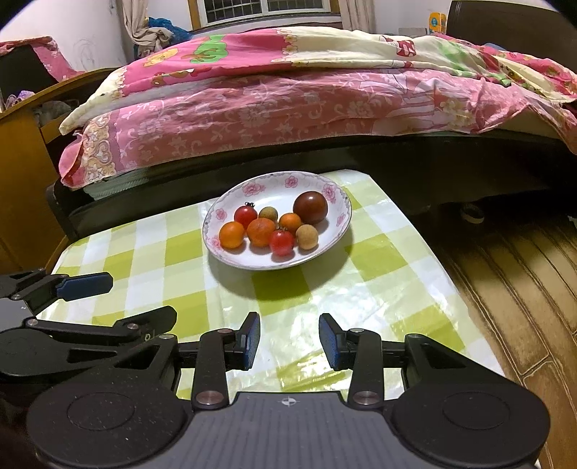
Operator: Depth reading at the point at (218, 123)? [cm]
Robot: 34.8
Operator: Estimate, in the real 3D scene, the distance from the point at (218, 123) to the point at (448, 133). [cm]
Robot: 41.1
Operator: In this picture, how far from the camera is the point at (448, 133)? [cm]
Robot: 40.6
